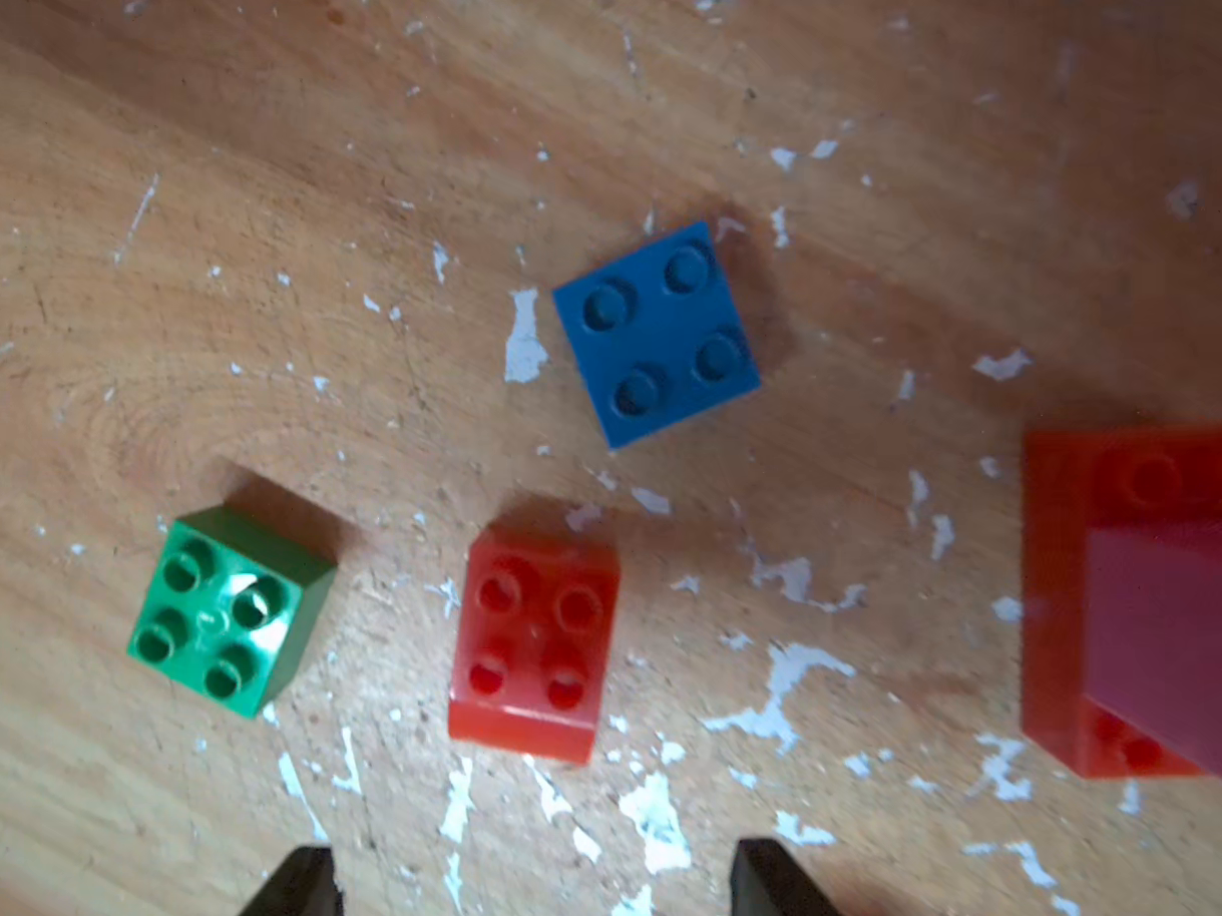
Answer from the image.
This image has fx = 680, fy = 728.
**With an aperture of 1.8 cm, is the gripper wide enough for the blue brick at pixel (658, 333)?**
no

**As the frame is displayed, does the blue brick at pixel (658, 333) sit down or up from the red square brick at pixel (537, 638)?**
up

